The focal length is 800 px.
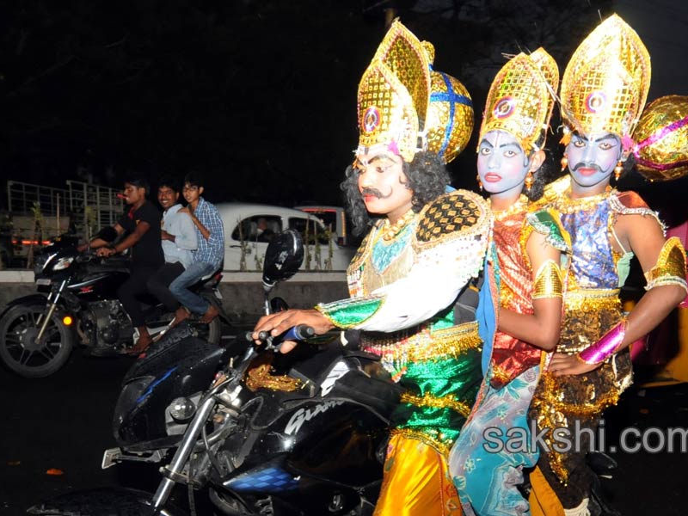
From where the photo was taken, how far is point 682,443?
6.17 metres

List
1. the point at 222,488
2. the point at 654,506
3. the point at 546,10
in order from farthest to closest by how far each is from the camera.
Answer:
the point at 546,10 → the point at 654,506 → the point at 222,488

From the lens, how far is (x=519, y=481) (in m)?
2.76

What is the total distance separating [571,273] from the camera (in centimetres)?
352

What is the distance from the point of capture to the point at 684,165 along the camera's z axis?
12.9 ft

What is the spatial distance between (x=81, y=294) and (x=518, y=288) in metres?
5.34

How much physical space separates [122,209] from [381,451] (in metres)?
16.6

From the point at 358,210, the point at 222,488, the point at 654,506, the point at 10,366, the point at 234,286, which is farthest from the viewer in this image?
the point at 234,286

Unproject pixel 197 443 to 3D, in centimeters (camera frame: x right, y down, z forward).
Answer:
(-44, 56, 243)

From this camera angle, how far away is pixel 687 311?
6.58m

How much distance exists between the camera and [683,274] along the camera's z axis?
3.29 m

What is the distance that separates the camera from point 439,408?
2621 mm

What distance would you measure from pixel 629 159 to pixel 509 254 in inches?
40.1

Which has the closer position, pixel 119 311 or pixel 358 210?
pixel 358 210

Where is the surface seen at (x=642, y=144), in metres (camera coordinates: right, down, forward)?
(1.44, -0.55, 3.82)

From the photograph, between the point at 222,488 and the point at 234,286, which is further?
the point at 234,286

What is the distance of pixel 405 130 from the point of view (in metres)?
2.65

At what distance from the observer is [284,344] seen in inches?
101

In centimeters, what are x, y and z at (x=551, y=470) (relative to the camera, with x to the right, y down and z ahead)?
(86, 88, 327)

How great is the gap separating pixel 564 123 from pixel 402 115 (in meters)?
1.42

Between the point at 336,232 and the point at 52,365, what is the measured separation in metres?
7.85

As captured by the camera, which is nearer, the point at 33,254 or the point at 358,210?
the point at 358,210

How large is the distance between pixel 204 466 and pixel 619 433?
15.3 feet
